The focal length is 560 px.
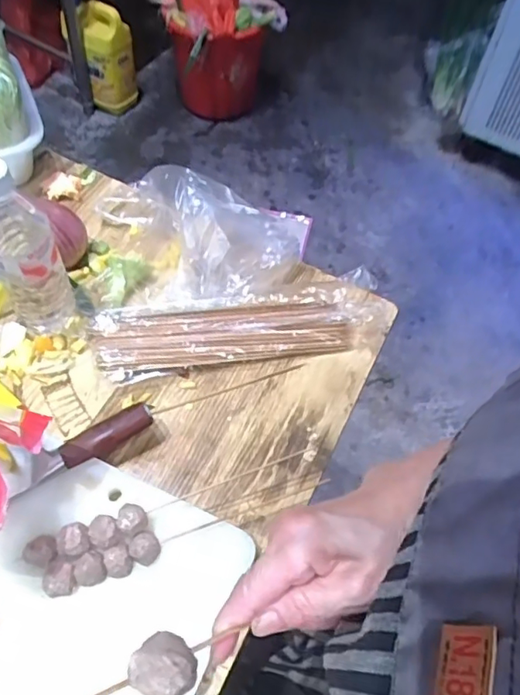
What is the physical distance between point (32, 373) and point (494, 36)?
1.960 metres

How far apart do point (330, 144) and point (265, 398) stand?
1211 millimetres

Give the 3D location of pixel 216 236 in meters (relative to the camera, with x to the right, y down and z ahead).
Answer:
(-0.050, -0.124, 0.633)

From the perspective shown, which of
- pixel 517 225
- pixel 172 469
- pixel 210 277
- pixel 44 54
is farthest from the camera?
pixel 517 225

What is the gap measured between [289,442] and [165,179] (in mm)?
342

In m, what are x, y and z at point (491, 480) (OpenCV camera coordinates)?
(0.093, 0.054, 0.229)

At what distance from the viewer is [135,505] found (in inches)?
20.55

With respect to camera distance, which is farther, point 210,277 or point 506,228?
point 506,228

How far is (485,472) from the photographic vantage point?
23.3 centimetres

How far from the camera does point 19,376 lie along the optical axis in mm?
601

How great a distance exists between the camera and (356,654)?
0.231 metres

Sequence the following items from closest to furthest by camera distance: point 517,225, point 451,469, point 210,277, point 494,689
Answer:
point 494,689 → point 451,469 → point 210,277 → point 517,225

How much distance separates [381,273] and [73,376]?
1.101m

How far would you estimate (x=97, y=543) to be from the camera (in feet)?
1.629

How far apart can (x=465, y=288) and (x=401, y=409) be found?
433 millimetres

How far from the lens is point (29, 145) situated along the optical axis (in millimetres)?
676

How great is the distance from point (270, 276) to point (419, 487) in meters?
0.433

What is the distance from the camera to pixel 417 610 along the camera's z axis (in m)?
0.217

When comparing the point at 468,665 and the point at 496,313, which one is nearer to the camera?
the point at 468,665

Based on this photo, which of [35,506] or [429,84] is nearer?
[35,506]

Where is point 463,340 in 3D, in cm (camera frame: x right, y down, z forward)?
(54.0, -1.7, 152.1)

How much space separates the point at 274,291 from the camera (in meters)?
0.650

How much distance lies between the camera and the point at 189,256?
669 millimetres
